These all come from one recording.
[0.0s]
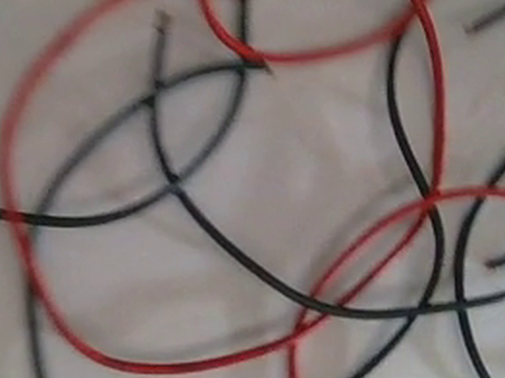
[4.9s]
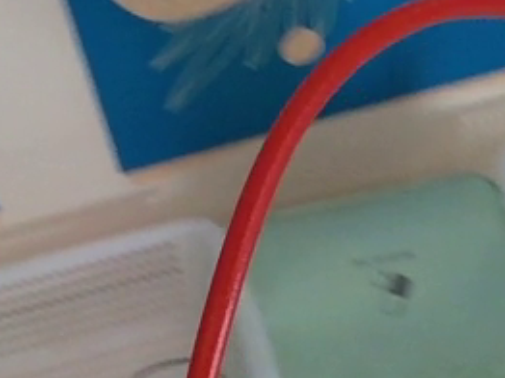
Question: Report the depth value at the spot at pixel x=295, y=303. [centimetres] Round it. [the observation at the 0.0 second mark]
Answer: around 24 centimetres

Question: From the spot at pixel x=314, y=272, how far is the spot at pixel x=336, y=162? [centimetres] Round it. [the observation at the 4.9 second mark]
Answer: around 17 centimetres

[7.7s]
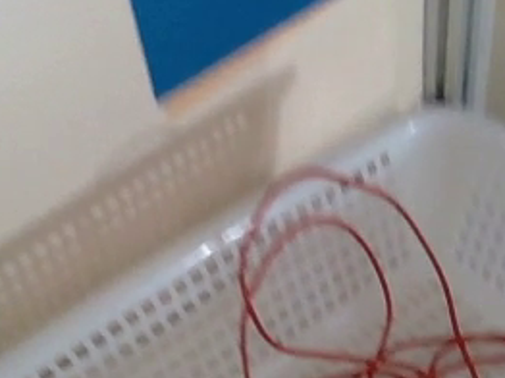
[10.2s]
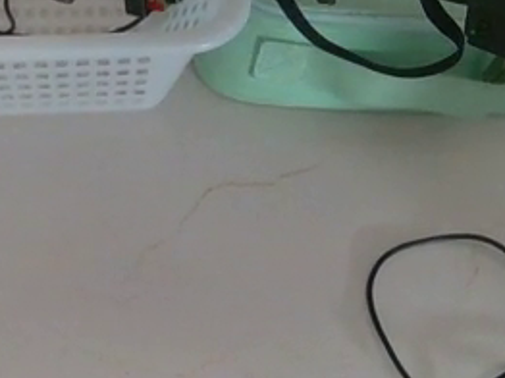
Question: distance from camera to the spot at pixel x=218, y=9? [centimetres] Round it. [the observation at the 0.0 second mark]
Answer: around 24 centimetres

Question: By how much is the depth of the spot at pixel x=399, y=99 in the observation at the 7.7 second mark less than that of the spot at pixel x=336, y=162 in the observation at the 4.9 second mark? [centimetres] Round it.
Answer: 13 centimetres

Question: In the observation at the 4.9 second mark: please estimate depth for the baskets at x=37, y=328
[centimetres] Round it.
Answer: around 72 centimetres

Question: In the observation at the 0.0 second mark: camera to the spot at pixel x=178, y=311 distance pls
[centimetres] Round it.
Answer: around 23 centimetres

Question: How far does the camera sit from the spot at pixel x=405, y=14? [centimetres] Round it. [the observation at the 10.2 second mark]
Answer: around 41 centimetres

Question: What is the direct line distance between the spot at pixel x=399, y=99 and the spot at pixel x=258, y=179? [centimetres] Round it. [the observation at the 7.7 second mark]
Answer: around 16 centimetres

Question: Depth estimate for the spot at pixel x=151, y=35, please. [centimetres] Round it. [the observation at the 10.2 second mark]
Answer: around 36 centimetres

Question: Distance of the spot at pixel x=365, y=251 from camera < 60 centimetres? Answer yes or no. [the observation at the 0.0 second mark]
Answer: yes

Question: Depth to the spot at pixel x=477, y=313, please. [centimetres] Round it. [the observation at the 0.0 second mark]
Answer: around 26 centimetres

